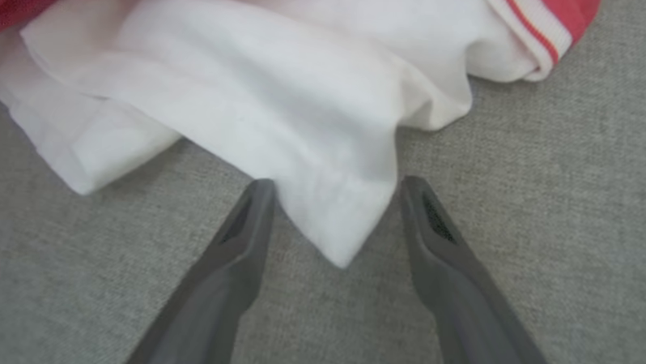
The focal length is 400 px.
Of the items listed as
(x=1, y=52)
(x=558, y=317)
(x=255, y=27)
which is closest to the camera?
(x=558, y=317)

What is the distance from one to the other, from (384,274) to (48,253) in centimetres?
10.1

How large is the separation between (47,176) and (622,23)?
183 mm

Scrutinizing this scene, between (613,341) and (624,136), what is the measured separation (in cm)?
5.1

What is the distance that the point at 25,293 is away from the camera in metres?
0.120

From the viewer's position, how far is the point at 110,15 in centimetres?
13.7

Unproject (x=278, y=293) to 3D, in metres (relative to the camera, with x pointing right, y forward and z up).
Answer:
(-0.011, 0.102, -0.028)

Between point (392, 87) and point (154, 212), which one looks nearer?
point (392, 87)

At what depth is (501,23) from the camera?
0.096 m

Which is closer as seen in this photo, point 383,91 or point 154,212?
point 383,91

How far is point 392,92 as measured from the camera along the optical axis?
0.087m

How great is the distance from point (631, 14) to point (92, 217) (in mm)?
172

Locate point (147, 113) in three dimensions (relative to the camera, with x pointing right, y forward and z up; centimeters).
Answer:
(-5.2, 12.0, 2.0)

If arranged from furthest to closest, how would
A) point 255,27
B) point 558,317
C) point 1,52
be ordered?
point 1,52, point 255,27, point 558,317

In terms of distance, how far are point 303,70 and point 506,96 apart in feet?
0.186

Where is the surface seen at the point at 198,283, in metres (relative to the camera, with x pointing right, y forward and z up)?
(-0.024, 0.077, -0.019)

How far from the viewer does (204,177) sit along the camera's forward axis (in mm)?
117

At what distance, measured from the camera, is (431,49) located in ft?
0.324

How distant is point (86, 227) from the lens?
0.398 feet

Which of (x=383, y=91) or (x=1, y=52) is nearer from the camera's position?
(x=383, y=91)

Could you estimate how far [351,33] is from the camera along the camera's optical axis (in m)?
0.105

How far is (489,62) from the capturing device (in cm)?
10.0

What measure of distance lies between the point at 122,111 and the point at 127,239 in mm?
39
